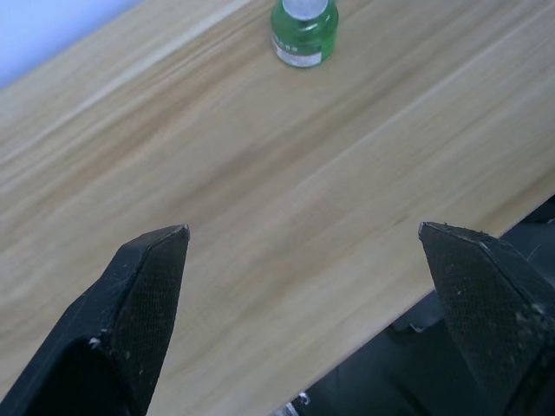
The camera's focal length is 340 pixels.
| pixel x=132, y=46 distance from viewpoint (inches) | 10.4 |
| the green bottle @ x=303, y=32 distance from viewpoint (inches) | 8.3 |
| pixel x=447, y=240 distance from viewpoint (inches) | 3.6 |
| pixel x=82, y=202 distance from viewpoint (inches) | 9.4 |
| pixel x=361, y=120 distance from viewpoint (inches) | 9.2 |
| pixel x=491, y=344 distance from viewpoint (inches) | 2.7 |
